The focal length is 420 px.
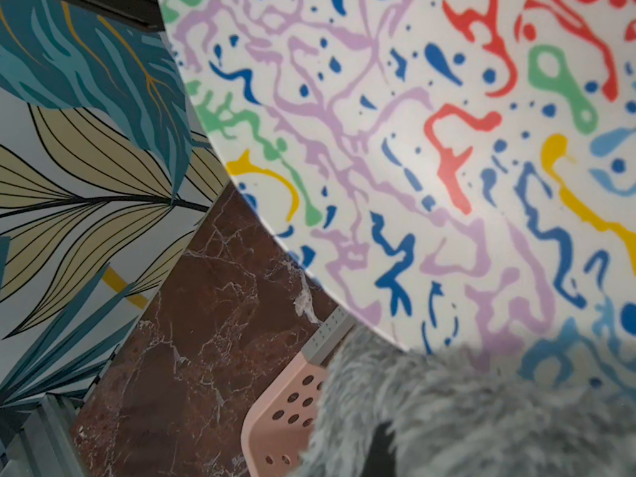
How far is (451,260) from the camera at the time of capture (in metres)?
0.10

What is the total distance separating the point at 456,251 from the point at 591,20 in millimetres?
57

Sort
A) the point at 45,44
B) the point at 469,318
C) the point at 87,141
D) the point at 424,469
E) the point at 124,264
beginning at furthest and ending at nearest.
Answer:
the point at 124,264
the point at 87,141
the point at 45,44
the point at 469,318
the point at 424,469

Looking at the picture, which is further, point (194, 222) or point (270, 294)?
point (194, 222)

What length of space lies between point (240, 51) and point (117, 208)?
0.54 m

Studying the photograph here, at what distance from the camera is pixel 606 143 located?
0.08 meters

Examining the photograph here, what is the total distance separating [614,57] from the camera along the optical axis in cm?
7.7

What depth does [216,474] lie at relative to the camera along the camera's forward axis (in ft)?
1.38

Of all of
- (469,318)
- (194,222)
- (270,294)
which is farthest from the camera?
(194,222)

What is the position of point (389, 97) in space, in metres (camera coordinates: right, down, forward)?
(0.019, -0.034, 0.105)

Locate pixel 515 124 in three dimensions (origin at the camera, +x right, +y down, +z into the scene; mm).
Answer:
(46, -25, 90)

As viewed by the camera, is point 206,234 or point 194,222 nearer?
point 206,234

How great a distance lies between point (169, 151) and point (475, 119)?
1.919 ft

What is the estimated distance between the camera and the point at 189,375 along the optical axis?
1.620 ft

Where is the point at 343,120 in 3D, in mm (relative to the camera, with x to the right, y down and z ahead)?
(7, -29, 112)

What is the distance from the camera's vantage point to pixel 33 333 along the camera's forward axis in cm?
60.4

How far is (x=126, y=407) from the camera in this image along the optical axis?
1.757ft

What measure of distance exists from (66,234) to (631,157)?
62.4cm

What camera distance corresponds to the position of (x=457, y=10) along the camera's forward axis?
9.3 centimetres

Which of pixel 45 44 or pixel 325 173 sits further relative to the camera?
pixel 45 44

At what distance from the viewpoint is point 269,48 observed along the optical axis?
118mm

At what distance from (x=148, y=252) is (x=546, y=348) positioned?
2.068 feet

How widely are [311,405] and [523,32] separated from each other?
289 mm
